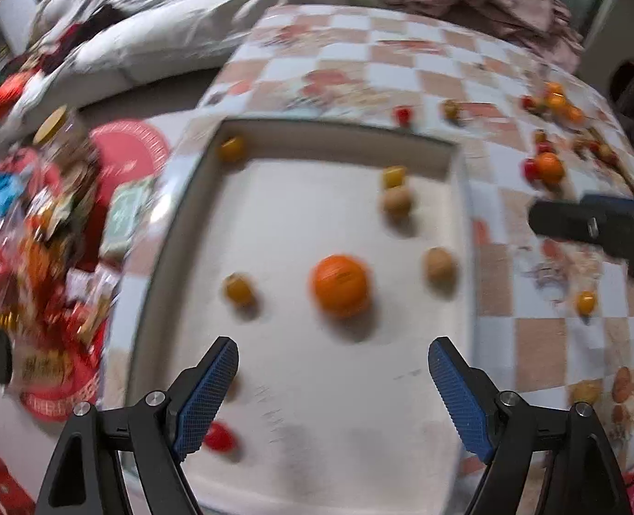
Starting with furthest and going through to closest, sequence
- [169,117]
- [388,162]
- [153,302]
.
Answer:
[169,117] → [388,162] → [153,302]

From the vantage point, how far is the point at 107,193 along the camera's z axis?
0.494 metres

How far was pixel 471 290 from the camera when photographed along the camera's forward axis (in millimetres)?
160

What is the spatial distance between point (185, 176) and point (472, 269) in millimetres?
256

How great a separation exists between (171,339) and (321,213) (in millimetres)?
149

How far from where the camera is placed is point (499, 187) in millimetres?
230

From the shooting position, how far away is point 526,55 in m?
0.348

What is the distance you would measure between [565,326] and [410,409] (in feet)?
0.543

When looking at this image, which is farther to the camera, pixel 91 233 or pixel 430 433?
pixel 91 233

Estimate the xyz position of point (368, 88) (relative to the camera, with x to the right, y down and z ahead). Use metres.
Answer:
(0.057, -0.196, 0.285)

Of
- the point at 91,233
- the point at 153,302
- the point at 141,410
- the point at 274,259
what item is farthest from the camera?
the point at 91,233

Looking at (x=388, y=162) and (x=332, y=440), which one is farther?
(x=388, y=162)

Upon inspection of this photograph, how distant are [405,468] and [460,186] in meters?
0.208

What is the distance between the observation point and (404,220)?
0.703 feet

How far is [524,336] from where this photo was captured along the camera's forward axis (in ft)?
0.585

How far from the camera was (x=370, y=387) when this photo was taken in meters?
0.167

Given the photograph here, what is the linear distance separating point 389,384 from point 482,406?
0.357 ft

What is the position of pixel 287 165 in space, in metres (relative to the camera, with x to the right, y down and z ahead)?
(-0.026, -0.080, 0.239)

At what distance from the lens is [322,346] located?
178 mm

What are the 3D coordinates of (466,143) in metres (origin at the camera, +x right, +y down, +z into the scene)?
(0.155, -0.121, 0.252)

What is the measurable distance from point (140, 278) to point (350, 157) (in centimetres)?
21.0

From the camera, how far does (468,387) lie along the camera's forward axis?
0.075m

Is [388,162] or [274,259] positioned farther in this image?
[388,162]
